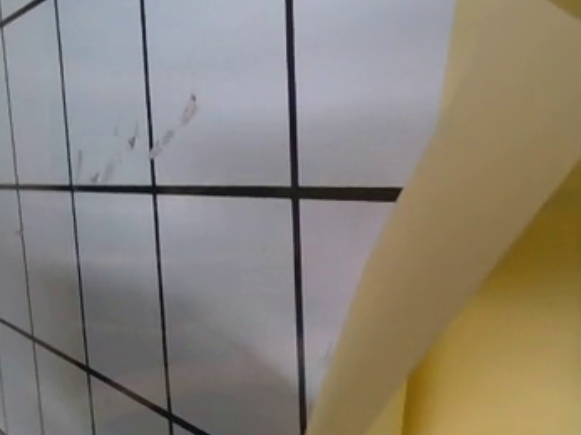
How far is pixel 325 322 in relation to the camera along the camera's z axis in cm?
20.1

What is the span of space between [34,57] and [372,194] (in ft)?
0.946

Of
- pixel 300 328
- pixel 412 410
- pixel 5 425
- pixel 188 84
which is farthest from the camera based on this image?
pixel 5 425

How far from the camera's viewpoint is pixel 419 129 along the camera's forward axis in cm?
16.5

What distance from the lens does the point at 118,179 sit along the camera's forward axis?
0.321 m

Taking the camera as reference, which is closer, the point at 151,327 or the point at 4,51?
the point at 151,327

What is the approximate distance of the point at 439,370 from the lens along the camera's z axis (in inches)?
6.34

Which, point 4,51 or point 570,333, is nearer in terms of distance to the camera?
point 570,333

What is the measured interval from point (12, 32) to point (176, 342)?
24.9cm

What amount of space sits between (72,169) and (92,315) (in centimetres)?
7.8

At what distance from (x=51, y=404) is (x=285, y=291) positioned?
290mm

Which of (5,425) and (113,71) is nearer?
(113,71)

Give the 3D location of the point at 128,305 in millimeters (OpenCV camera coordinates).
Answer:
(-76, 42, 323)

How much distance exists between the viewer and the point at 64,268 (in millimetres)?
395

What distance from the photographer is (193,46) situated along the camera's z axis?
254 mm

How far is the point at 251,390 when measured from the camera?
9.41 inches

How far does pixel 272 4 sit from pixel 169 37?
0.226 feet

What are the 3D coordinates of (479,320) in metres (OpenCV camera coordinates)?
(0.044, 0.024, 0.150)

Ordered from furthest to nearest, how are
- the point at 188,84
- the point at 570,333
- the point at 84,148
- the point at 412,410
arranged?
1. the point at 84,148
2. the point at 188,84
3. the point at 412,410
4. the point at 570,333

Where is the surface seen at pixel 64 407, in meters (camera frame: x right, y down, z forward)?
(-0.140, 0.119, 0.421)

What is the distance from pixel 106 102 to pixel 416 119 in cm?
19.8

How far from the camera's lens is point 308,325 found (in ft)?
0.681

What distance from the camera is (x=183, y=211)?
27.1cm
